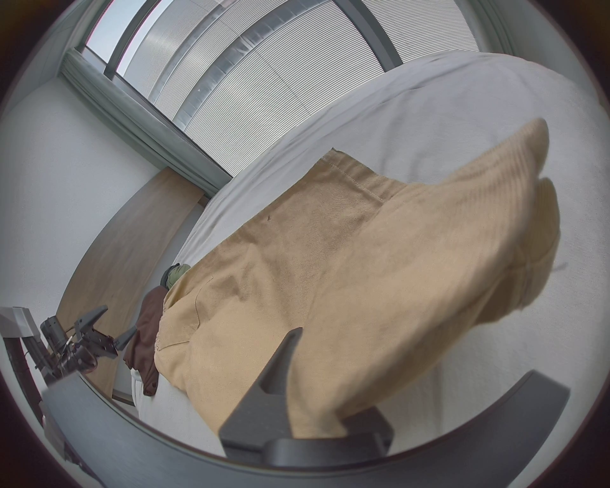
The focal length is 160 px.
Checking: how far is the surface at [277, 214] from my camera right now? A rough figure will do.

About 28 cm.

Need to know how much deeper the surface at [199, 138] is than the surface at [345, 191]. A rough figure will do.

About 78 cm.

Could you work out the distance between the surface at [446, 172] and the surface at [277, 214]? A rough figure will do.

About 24 cm.

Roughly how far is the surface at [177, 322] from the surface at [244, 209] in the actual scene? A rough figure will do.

About 29 cm.

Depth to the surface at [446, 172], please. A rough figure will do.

About 11 cm.

